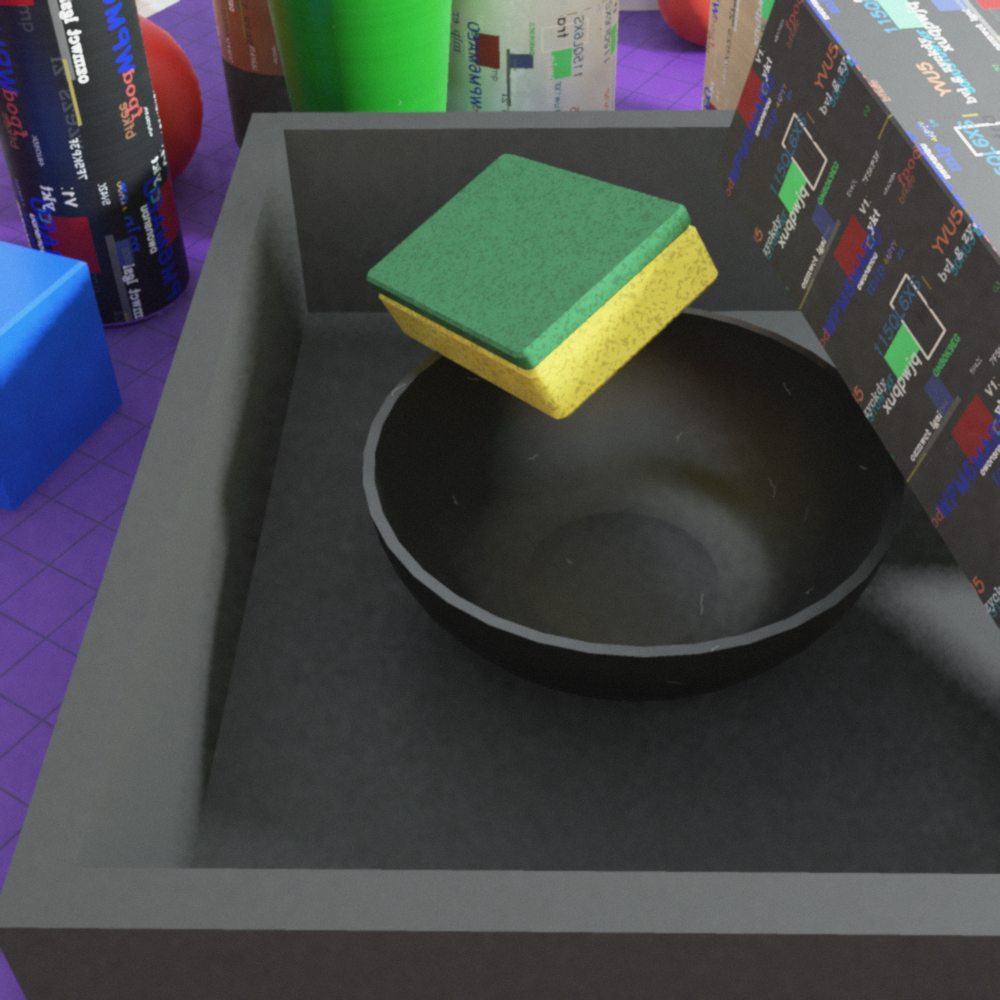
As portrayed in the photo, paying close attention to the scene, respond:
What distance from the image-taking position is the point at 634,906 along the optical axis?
0.238m

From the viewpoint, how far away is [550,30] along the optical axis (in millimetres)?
507

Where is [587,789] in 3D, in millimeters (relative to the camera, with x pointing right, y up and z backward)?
(22, -72, -343)

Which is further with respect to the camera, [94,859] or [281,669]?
[281,669]

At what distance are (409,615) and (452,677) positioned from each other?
0.026 metres

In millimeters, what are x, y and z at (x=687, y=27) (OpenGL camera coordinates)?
(87, 220, -641)

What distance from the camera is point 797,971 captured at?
0.795 feet

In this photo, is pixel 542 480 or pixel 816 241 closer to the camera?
pixel 816 241

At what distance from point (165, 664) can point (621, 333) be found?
136 mm

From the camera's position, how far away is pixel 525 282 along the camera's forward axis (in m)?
0.353

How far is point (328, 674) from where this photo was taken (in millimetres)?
372

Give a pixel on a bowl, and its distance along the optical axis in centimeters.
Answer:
[637, 512], 41.1 centimeters

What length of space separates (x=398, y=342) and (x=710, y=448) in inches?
5.02

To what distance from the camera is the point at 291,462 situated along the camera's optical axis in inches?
17.20

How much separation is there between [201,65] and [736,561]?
1.327 ft

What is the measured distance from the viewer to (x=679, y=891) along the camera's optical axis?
0.240 metres

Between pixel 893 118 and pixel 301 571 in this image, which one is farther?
pixel 301 571

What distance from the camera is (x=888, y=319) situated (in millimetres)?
336
